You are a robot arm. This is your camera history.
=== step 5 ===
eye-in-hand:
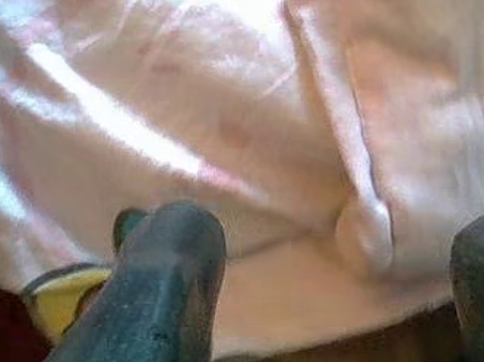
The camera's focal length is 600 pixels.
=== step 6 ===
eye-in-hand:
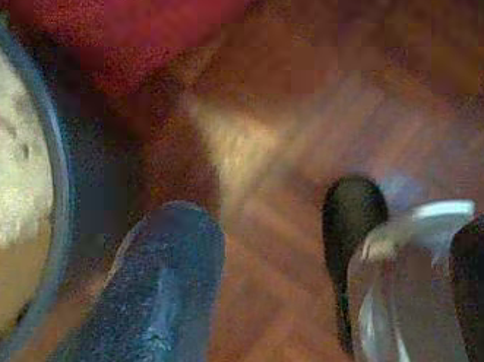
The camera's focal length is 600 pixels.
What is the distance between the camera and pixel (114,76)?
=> About 564 millimeters.
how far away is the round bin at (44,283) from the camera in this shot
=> About 359 millimeters.
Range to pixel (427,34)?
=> About 604 millimeters.
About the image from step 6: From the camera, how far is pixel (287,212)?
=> About 627 millimeters.
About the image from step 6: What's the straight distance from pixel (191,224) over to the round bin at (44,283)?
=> About 294 millimeters.
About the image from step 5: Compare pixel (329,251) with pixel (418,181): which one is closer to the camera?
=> Pixel (418,181).
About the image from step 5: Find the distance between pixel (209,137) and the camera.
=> About 233 millimeters.
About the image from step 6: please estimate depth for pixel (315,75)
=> About 620 millimeters.
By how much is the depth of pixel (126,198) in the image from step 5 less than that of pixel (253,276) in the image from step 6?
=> 382 millimeters.
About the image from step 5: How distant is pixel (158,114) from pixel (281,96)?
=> About 50 millimeters.
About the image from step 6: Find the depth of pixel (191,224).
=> About 92 millimeters.
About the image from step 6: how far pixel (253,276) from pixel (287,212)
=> About 78 millimeters.
